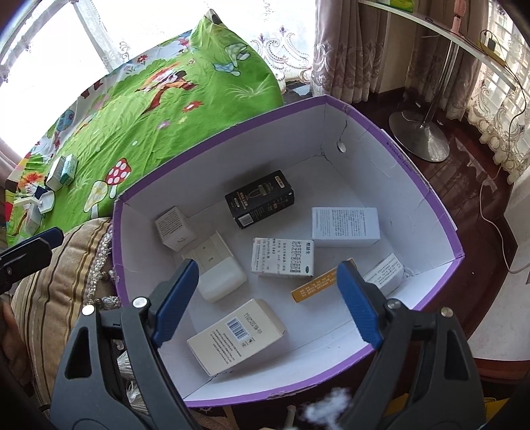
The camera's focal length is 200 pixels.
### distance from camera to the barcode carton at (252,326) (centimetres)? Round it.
18 cm, roughly.

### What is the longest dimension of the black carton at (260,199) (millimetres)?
Around 81 mm long.

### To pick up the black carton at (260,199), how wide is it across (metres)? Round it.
Maybe 0.05 m.

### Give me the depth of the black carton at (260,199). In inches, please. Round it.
It's about 10 in away.

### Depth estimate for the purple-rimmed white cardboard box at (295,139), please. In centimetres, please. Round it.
Its depth is about 27 cm.

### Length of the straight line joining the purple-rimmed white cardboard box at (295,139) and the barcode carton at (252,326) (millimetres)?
About 235 mm.

